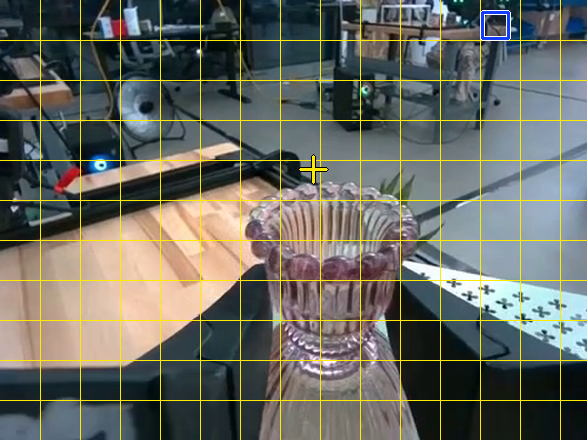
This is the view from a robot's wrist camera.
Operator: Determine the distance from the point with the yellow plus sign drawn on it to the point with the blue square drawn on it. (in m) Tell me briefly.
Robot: Best guess: 1.81 meters.
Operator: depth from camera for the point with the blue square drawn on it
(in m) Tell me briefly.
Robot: 2.97 meters or so.
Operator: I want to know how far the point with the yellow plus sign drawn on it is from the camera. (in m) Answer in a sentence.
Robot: I'd say 2.75 meters.
